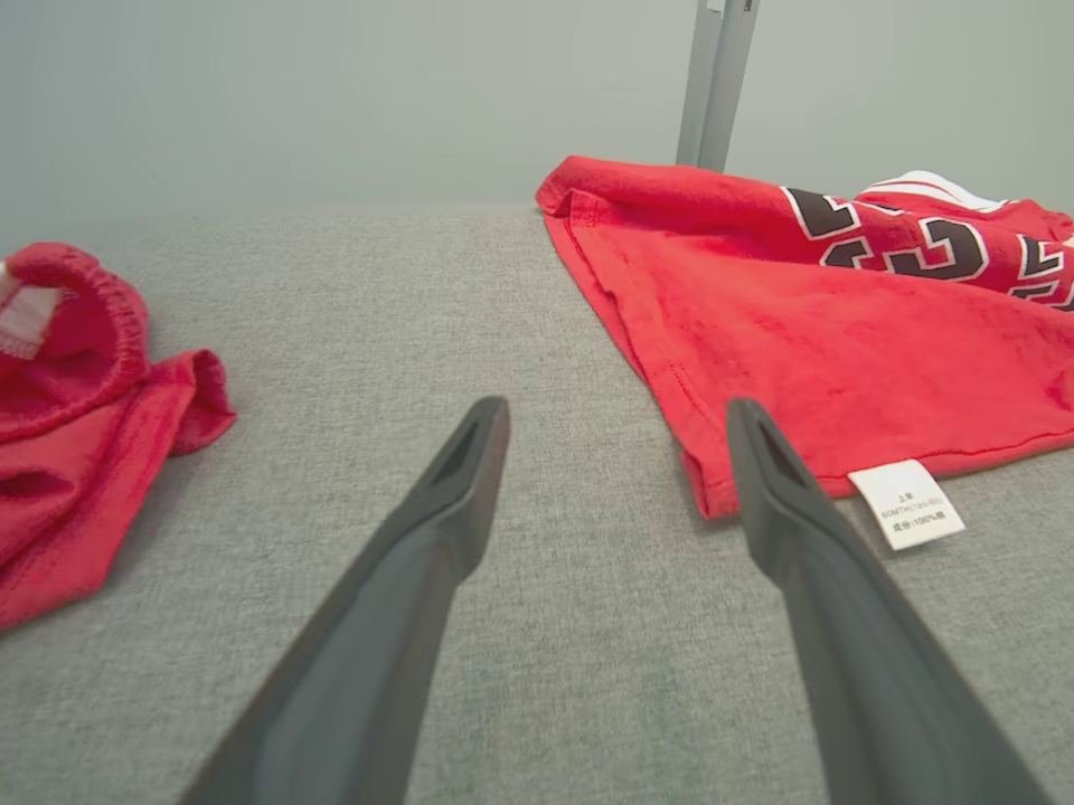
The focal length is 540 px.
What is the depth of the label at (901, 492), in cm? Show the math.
Real size ~ 2.8 cm
Endpoints: (885, 465), (930, 541)
Size in the image = sqrt((930 - 885)**2 + (541 - 465)**2) = 88 px
Depth = focal length * real size / size in the image = 540 * 2.8 / 88 = 17.2 cm
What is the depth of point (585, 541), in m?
0.175
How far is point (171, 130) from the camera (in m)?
0.553
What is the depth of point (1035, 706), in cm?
15.0
